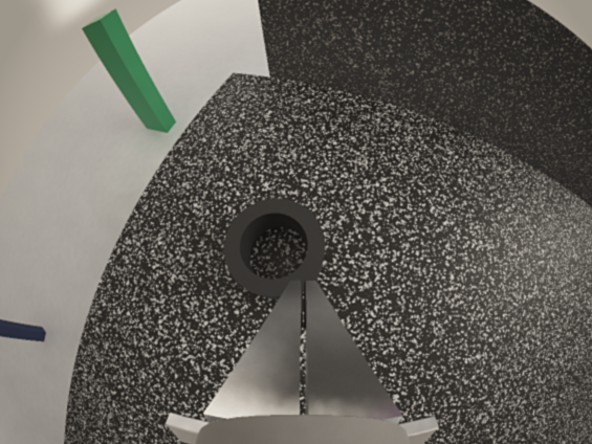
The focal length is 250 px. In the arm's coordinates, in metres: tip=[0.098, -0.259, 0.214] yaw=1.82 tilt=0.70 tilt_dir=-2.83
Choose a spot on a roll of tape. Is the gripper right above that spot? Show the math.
Roll of tape: at (261, 223)
Going straight down, the gripper lands at: (307, 297)
Error right in the picture ≈ -0.058 m
Error up in the picture ≈ 0.086 m
Picture right, in the arm's axes = (cos(yaw), sin(yaw)) = (cos(1.82), sin(1.82)) = (-0.247, 0.969)
Picture up, in the arm's axes = (-sin(yaw), cos(yaw)) = (-0.969, -0.247)
Move = error right × picture right + error up × picture up = -0.058 × (-0.247, 0.969) + 0.086 × (-0.969, -0.247) = (-0.069, -0.077) m
Target = tip + move = (0.098, -0.259) + (-0.069, -0.077) = (0.029, -0.336) m
Length of the move = √((-0.069)² + (-0.077)²) = 0.103 m
Lined up (within 0.02 m)? 0.103 ≥ 0.02, so no
